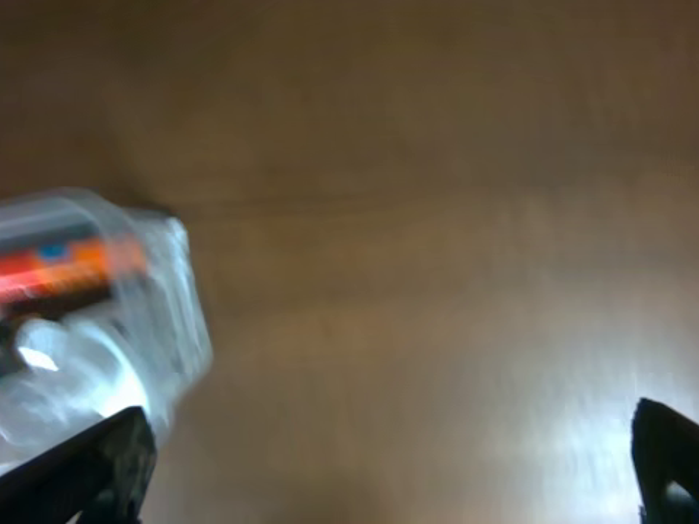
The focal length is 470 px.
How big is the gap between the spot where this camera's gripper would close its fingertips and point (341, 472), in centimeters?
27.5

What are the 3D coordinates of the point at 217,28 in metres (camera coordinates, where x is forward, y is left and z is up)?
(0.316, 0.087, 0.155)

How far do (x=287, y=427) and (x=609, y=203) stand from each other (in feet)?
0.889

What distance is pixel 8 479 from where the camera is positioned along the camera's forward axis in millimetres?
67

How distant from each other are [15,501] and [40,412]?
167 mm

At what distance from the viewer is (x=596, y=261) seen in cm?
30.8

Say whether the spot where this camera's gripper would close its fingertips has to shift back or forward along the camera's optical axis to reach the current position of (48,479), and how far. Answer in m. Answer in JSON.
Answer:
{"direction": "back", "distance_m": 0.025}

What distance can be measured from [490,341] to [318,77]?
0.212 meters

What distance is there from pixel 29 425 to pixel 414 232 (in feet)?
0.750

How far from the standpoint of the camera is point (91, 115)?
331mm

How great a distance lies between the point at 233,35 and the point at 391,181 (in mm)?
142

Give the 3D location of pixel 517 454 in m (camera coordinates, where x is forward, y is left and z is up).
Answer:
(0.329, -0.120, -0.137)

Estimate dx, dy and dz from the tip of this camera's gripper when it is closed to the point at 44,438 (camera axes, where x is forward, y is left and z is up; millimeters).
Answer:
(108, 132, -39)

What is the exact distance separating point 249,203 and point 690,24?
12.15 inches

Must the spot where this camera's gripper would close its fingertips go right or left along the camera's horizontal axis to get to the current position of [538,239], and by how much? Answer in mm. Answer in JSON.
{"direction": "right", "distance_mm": 122}

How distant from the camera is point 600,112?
0.976ft

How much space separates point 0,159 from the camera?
340 millimetres

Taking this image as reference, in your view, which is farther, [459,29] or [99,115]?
[99,115]

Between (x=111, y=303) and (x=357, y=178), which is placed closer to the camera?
(x=357, y=178)

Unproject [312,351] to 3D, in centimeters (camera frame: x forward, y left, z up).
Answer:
(33.4, 2.6, -6.3)

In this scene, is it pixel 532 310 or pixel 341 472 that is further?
pixel 341 472

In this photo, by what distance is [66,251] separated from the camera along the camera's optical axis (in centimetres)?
31.1

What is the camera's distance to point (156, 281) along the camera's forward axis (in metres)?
0.270

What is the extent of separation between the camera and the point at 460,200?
312mm

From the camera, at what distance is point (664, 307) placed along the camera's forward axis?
1.009ft
